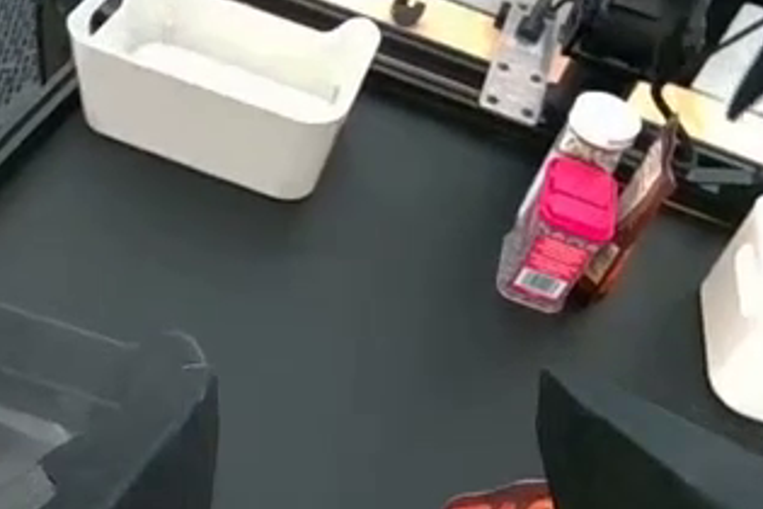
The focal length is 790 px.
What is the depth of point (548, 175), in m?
0.517
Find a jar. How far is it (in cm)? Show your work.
Location: (597, 136)
Edge pixels: (583, 161), (617, 97)
Size in pixels = sqrt((617 - 583)^2 + (161 - 97)^2) = 72 px
Real size: about 5.1 cm
Depth = focal length * real size / size in pixels = 790 * 5.1 / 72 = 56.0 cm
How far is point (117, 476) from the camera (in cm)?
7.4
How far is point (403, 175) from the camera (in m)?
0.607
